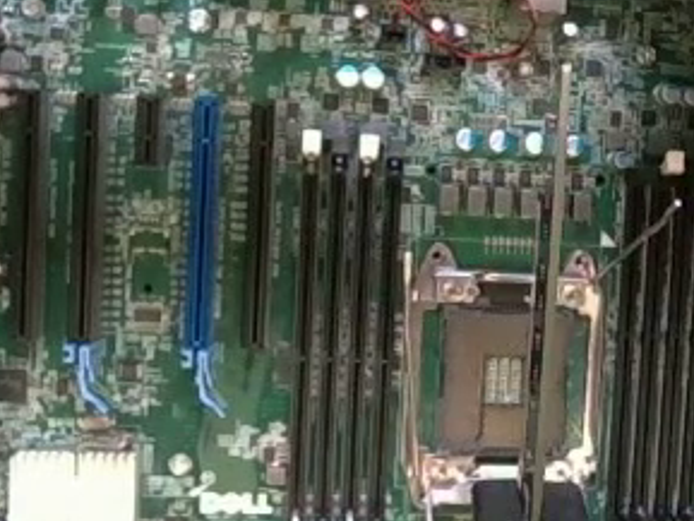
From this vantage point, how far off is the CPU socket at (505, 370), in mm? around 362 mm
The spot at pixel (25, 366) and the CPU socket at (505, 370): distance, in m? around 0.177 m
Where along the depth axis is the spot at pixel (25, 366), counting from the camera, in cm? around 35.7 cm
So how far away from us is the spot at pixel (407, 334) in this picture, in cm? around 35.7 cm
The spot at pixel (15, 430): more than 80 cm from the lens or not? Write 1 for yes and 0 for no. 0
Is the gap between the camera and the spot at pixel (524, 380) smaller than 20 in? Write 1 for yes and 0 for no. 1
